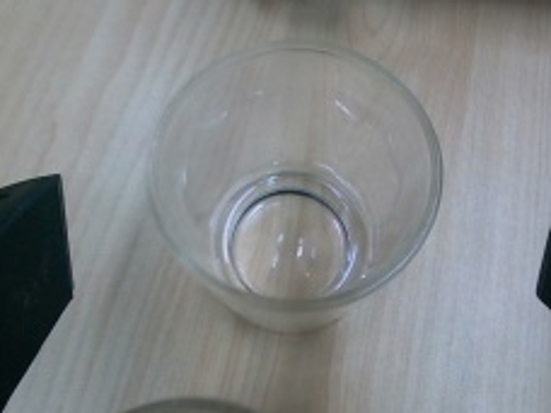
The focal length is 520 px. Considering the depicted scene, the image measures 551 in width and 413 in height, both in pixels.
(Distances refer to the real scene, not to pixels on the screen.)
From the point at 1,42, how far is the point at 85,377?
16.5 centimetres

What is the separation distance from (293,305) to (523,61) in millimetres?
177

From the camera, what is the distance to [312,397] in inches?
7.52

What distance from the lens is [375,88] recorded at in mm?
152

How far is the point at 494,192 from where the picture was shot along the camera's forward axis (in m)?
0.215

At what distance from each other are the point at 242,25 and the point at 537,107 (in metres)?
0.137

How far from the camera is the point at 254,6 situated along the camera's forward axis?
0.818 ft

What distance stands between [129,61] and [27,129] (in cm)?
5.5

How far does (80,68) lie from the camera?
0.786 feet

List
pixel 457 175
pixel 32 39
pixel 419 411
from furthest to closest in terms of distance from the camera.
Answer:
pixel 32 39 → pixel 457 175 → pixel 419 411

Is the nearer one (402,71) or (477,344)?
(477,344)

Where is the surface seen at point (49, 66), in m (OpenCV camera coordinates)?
(-0.107, -0.067, 0.241)

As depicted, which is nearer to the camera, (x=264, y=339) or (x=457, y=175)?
(x=264, y=339)

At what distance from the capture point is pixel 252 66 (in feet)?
0.513

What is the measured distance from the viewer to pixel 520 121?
225mm

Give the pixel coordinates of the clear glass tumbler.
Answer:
[296,184]

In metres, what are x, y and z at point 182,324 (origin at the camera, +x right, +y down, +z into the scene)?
(-0.036, 0.045, 0.200)

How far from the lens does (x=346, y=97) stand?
16.5 cm
